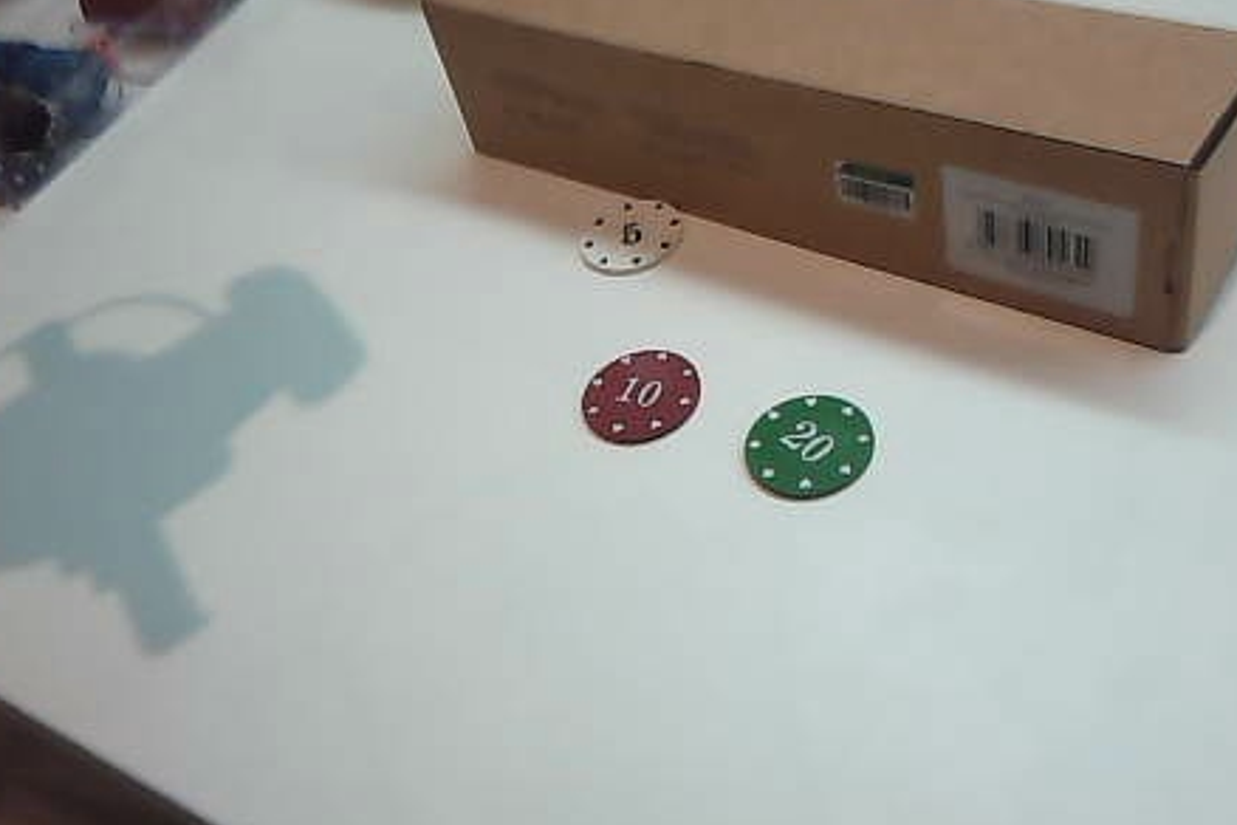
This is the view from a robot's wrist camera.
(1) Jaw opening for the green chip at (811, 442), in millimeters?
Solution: 38 mm
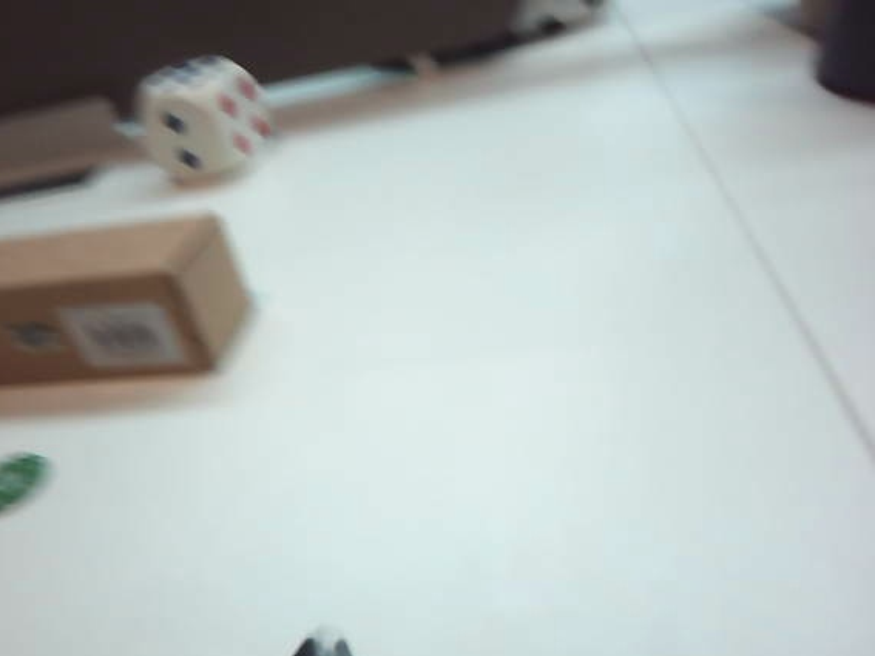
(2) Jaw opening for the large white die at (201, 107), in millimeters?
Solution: 106 mm
